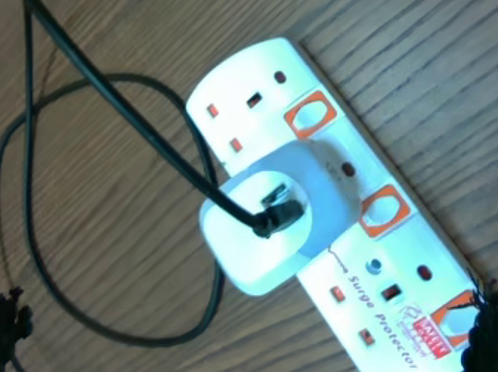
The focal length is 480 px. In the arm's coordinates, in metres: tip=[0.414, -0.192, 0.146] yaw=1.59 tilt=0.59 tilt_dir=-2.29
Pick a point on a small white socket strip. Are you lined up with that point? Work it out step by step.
Small white socket strip: pixel (387, 282)
Spot straight below the gripper: (378, 207)
Gap right in the image ~ 0.005 m
Gap up in the image ~ -0.032 m
Image right, in the arm's axes = (cos(yaw), sin(yaw)) = (cos(1.59), sin(1.59)) = (-0.019, 1.000)
Image up, in the arm's axes = (-sin(yaw), cos(yaw)) = (-1.000, -0.019)
Move = gap right * image right + gap up * image up = 0.005 * (-0.019, 1.000) + (-0.032) * (-1.000, -0.019) = (0.032, 0.006) m
New position = tip + move = (0.414, -0.192) + (0.032, 0.006) = (0.446, -0.186) m
Distance to move = sqrt(0.032**2 + 0.006**2) = 0.033 m
Lined up (within 0.02 m)? 0.033 >= 0.02, so no
